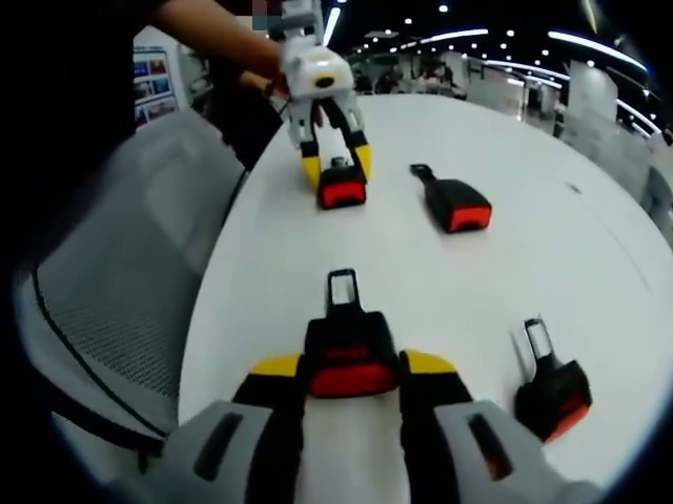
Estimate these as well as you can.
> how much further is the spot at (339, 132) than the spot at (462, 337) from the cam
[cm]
About 36.7 centimetres
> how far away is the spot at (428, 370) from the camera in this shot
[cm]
About 8.6 centimetres
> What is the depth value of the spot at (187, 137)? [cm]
About 25.9 centimetres
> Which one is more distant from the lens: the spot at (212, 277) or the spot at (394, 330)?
The spot at (212, 277)
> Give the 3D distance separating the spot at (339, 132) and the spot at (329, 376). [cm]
About 54.0 centimetres
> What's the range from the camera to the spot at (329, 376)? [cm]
About 9.7 centimetres
